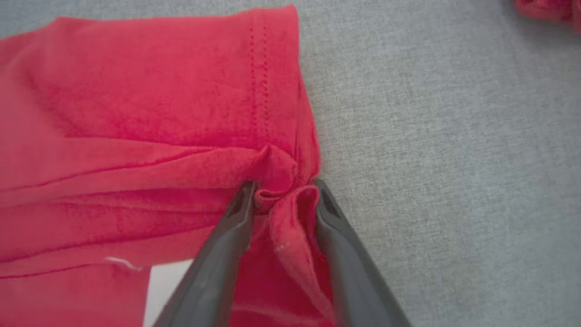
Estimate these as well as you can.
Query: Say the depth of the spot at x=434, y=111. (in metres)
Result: 0.103 metres from the camera.
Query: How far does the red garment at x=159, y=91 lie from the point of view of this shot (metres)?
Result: Somewhere near 0.101 metres.
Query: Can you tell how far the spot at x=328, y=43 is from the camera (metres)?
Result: It's roughly 0.108 metres from the lens.
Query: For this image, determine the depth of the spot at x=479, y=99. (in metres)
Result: Roughly 0.104 metres.
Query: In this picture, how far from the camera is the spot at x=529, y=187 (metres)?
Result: Close to 0.100 metres.
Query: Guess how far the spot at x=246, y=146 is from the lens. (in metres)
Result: Looks like 0.101 metres.
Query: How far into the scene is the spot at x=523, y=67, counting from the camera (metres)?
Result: 0.106 metres or so.
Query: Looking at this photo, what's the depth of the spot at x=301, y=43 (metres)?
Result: It's about 0.108 metres away.
